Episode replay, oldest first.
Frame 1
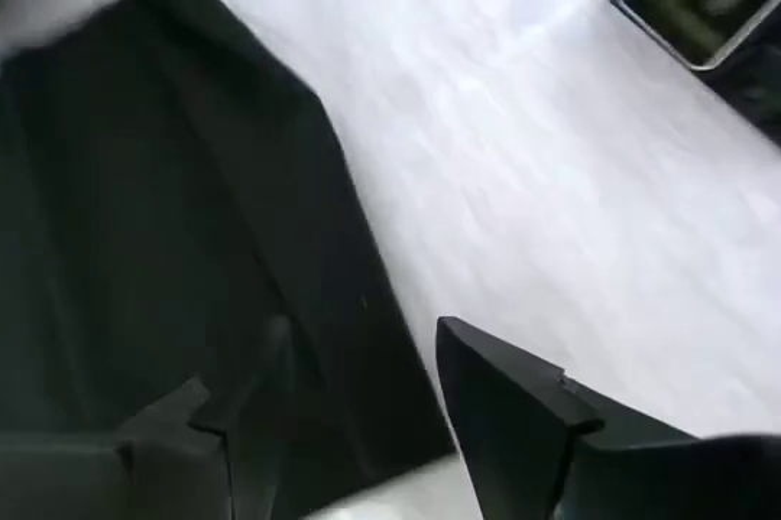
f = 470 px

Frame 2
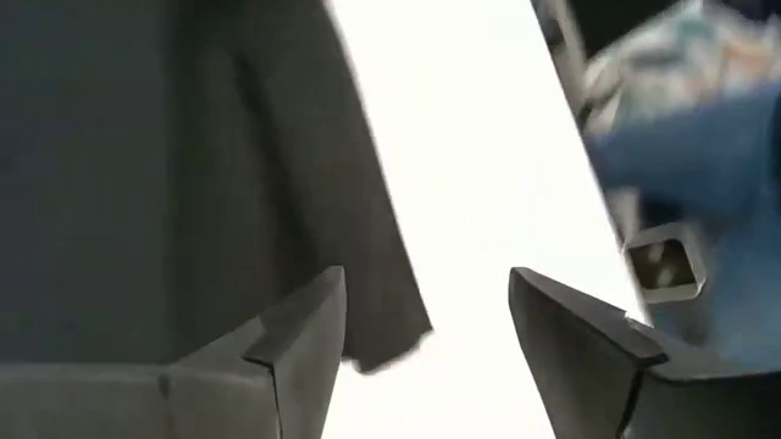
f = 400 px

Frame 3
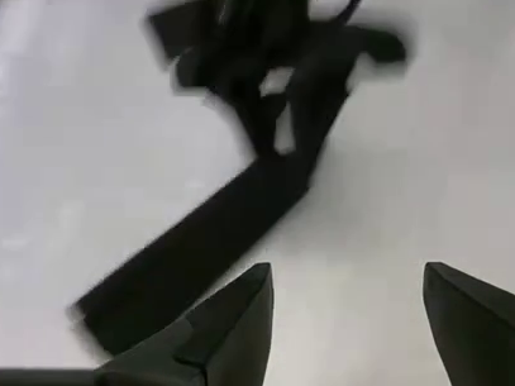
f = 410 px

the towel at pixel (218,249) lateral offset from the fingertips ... left: 92 mm
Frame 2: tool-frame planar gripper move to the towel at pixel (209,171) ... left: 90 mm / up: 18 mm
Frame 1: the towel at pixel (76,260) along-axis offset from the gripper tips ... 82 mm
